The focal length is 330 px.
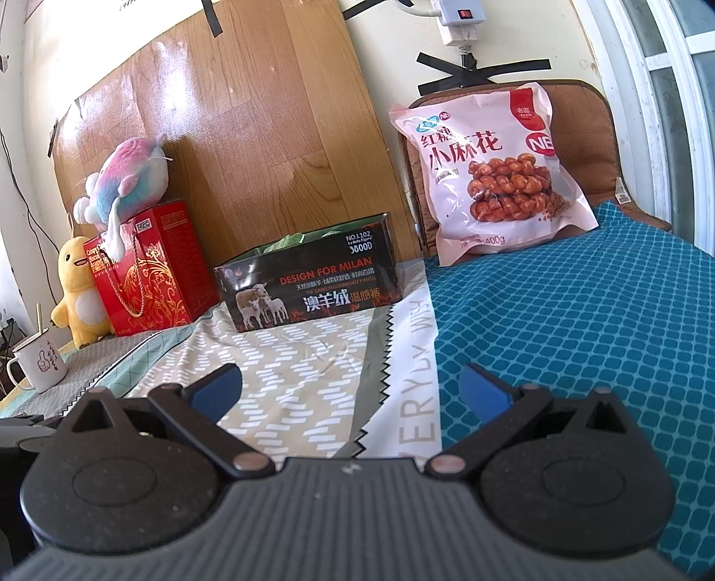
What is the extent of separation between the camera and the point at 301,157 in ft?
1.56

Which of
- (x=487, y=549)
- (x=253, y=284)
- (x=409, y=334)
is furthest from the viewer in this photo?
(x=253, y=284)

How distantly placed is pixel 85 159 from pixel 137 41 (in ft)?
0.94

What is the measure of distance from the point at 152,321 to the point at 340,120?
1.485 ft

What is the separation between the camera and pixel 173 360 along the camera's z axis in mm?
354

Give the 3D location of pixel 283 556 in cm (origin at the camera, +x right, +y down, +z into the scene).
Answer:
(-0.9, 3.8, 3.5)

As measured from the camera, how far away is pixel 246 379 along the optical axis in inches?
10.60

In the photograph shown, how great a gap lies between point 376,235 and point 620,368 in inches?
9.68

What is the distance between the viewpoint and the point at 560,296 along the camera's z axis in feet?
0.77

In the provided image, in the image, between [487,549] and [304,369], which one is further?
[304,369]

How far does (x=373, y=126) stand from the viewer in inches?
17.40

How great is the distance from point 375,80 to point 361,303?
34.4cm

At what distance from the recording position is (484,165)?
353mm

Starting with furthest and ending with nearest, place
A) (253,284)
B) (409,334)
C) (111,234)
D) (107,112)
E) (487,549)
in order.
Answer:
(107,112) → (111,234) → (253,284) → (409,334) → (487,549)

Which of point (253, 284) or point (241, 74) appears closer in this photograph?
point (253, 284)

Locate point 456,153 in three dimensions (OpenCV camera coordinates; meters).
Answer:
(0.134, -0.164, 0.373)

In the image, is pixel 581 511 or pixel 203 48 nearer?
pixel 581 511

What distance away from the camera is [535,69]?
384 millimetres

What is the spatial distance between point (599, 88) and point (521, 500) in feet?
2.08

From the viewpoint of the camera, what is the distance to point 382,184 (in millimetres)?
491

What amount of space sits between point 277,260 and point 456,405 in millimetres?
243

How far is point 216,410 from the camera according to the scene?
0.10 meters

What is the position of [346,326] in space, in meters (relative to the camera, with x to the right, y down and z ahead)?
(-0.001, 0.038, 0.318)
